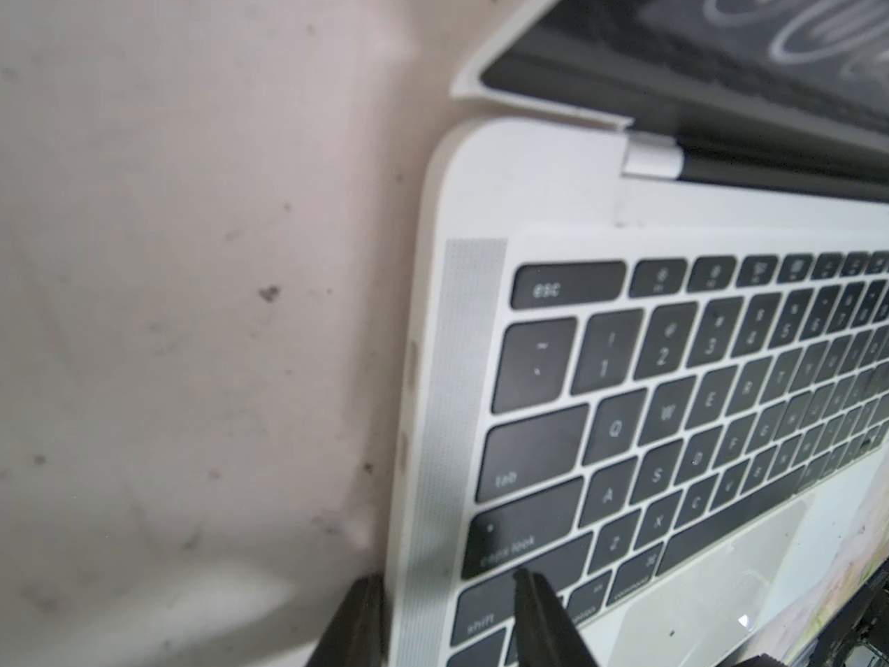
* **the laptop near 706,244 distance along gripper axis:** 0.027 metres
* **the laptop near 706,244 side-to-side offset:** right: 0.050 metres
